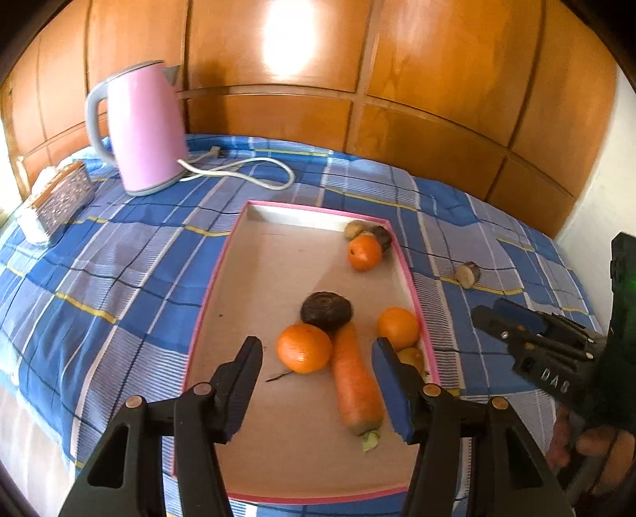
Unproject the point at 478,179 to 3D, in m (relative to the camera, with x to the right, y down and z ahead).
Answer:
(0.398, -0.238, 0.466)

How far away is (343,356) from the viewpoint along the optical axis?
0.584ft

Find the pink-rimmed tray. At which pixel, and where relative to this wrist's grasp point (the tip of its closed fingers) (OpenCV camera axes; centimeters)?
[223,275], offset (-8.7, -3.7, 8.9)

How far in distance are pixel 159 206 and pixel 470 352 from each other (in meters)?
0.46

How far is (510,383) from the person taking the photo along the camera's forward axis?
0.19 m

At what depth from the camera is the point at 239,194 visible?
35.3 cm

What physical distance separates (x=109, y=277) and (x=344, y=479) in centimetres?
31.5

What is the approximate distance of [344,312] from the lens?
0.20 metres

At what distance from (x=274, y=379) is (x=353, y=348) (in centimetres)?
6.7

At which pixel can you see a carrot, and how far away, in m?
(356, 382), 0.159 m

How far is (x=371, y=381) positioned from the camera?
6.37 inches

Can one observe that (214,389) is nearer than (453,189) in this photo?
Yes

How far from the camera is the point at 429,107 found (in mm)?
373

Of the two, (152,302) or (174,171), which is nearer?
(152,302)

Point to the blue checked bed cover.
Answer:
(99,278)

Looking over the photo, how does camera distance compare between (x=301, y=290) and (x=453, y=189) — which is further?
(x=453, y=189)

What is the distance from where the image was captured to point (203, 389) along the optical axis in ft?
0.24

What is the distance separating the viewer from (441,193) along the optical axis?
17.15 inches

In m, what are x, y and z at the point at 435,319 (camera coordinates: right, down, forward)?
(0.130, 0.046, 0.239)

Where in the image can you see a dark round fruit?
(326, 311)

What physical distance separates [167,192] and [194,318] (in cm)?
26.8
